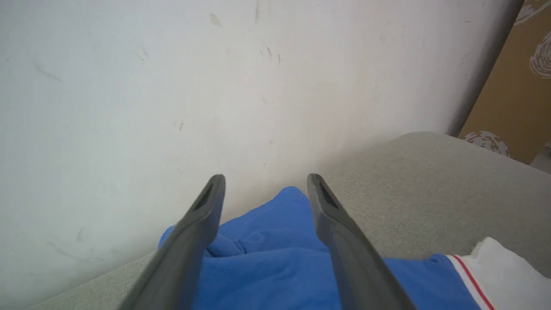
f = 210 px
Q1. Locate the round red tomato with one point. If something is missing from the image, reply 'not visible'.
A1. not visible

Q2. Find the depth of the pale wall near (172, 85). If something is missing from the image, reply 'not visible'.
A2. Approx. 290 millimetres.

